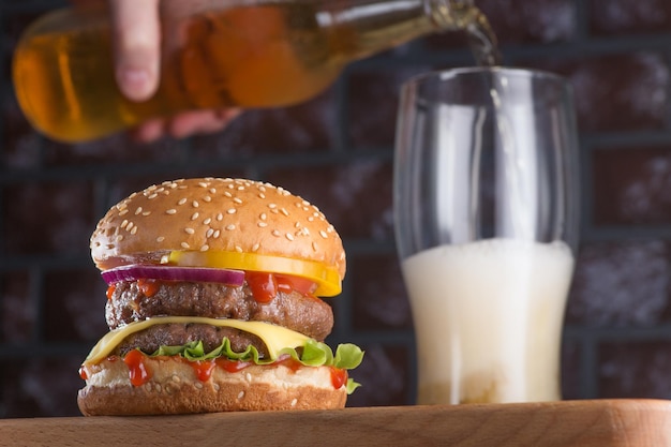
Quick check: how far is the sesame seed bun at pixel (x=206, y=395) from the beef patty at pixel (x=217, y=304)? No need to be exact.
About 0.04 m.
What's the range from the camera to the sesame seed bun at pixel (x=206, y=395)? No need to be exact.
About 0.65 m.
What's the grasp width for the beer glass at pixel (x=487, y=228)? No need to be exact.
About 0.09 m.
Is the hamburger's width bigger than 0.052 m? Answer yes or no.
Yes.
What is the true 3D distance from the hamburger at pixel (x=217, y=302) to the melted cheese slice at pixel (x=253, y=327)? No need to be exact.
About 0.02 m.
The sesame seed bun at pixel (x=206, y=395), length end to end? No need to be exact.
About 0.11 m.
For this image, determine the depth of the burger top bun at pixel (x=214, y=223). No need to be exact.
About 0.67 m.
